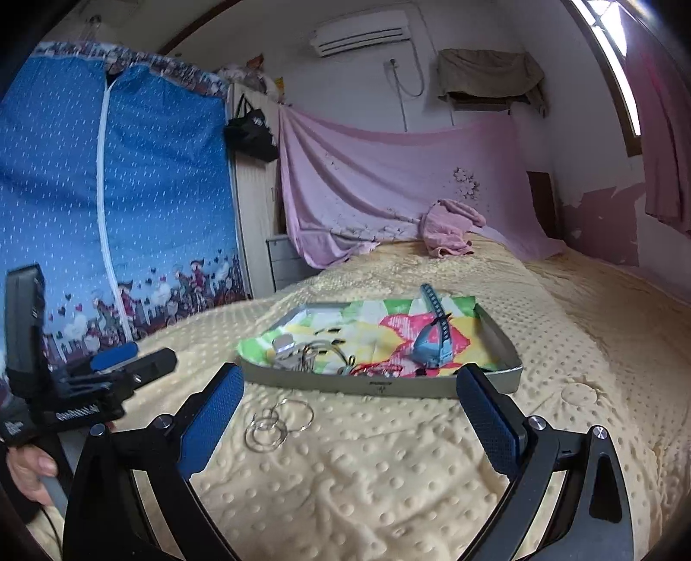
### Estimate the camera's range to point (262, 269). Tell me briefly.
That's 1.56 metres.

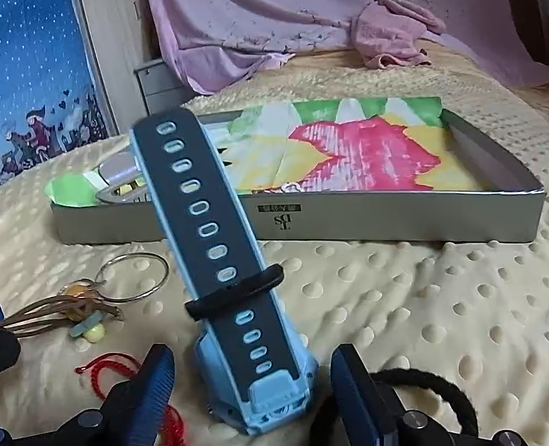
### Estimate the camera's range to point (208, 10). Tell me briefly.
That's 1.29 metres.

